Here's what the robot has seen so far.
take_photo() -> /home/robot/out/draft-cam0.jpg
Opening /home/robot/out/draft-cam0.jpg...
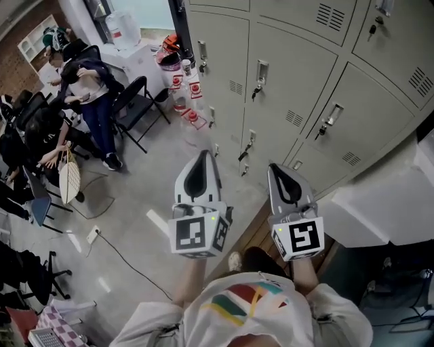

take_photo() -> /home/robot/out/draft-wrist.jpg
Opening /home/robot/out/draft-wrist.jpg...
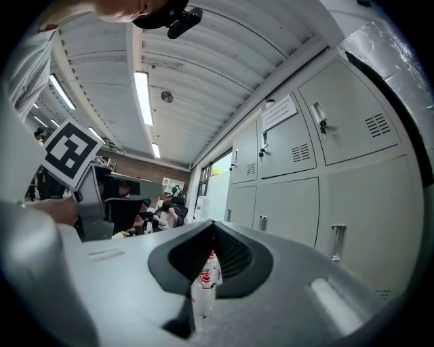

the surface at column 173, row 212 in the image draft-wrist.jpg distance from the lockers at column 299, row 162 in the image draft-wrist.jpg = 1.85 metres
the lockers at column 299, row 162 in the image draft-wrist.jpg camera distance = 0.32 metres
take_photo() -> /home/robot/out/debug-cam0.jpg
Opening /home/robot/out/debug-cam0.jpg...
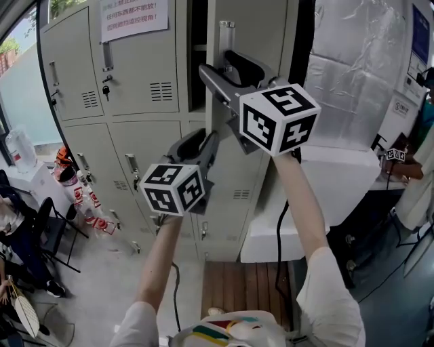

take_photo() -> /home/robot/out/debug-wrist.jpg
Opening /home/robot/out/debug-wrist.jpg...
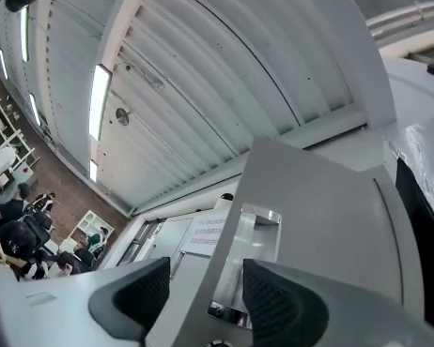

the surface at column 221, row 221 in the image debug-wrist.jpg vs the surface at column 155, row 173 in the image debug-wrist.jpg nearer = the surface at column 221, row 221 in the image debug-wrist.jpg
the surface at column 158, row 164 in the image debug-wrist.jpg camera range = 2.22 metres
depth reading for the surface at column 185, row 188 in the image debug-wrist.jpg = 2.12 metres
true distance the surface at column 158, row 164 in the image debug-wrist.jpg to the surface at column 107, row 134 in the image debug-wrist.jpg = 1.13 metres
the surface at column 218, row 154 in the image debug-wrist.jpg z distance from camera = 1.69 metres
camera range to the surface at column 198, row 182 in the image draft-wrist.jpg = 4.34 metres
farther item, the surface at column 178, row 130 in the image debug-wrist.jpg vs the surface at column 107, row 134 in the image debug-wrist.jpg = the surface at column 107, row 134 in the image debug-wrist.jpg
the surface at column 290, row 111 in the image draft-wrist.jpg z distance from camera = 0.38 metres
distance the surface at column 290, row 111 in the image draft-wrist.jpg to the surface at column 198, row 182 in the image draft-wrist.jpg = 4.16 metres
